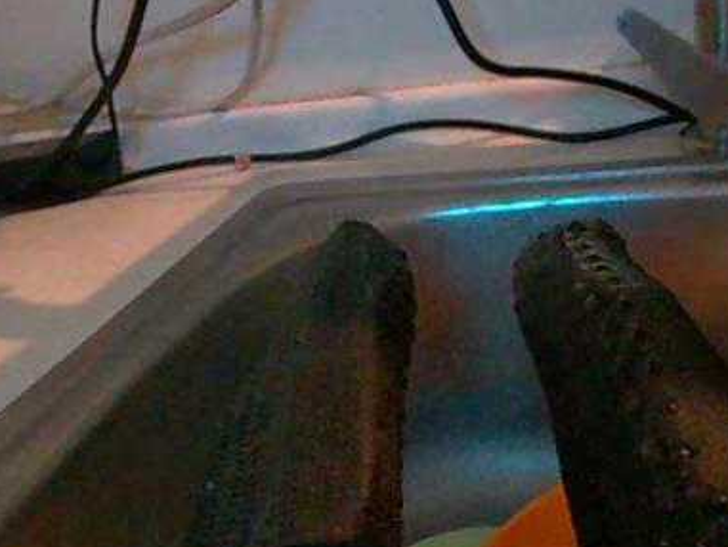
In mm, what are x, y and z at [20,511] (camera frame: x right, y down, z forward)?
(-106, 73, 251)

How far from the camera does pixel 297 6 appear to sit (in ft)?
1.543

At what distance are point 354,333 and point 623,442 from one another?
0.027 metres

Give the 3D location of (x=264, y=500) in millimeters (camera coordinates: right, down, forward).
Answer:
(-8, 17, 62)

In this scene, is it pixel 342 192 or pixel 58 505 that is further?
pixel 342 192

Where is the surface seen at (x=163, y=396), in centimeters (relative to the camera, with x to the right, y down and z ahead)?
(-7.9, 4.8, 31.6)

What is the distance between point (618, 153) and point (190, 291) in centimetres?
23.6

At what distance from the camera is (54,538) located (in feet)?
0.850

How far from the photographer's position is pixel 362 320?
0.254 feet

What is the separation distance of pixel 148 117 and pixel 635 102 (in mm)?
328

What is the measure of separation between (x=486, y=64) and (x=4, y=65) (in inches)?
14.14

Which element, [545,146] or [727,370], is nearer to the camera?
[727,370]

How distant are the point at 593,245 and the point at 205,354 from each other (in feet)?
0.889

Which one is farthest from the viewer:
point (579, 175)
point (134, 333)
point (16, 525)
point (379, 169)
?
point (379, 169)

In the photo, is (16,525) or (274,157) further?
(274,157)

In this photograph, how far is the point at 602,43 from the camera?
1.378 feet

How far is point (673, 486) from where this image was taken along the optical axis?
0.060 meters

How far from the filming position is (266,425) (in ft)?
0.220

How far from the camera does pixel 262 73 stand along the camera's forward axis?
0.501 metres

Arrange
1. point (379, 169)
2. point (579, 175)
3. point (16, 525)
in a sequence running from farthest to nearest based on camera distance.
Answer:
point (379, 169)
point (579, 175)
point (16, 525)

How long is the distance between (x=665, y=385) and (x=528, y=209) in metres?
0.326

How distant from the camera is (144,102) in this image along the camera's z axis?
0.535 m

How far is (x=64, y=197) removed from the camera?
520 mm
